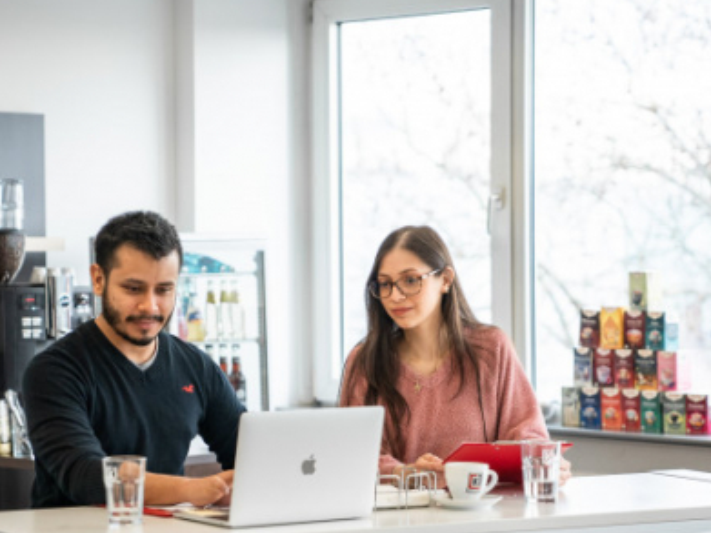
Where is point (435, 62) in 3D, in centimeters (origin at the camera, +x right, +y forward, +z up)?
(27, 525, 69)

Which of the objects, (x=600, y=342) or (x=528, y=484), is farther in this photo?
(x=600, y=342)

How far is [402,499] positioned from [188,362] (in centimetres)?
66

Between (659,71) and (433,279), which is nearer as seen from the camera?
(433,279)

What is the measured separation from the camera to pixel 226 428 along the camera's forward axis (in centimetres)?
353

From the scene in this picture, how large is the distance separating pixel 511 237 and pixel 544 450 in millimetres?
1936

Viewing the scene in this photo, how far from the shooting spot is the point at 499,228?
5.01m

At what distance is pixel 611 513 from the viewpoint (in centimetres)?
297

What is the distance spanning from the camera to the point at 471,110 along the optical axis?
514 centimetres

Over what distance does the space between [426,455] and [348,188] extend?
7.44ft

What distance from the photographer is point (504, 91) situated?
197 inches

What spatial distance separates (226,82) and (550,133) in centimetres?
111

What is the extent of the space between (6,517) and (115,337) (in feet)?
1.85

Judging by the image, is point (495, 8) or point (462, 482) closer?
point (462, 482)

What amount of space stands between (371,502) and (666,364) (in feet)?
6.26

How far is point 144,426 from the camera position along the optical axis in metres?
3.32

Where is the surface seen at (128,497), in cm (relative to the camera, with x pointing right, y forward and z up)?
(-41, 278, -42)

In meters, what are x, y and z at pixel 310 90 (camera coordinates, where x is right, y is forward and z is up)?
(-0.16, 5.46, 0.62)

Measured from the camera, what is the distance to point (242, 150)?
5250 mm

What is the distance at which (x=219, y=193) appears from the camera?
5158 millimetres

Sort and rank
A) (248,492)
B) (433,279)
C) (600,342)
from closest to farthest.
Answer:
(248,492), (433,279), (600,342)

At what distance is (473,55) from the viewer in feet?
16.8

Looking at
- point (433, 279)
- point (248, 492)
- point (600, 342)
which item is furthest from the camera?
point (600, 342)
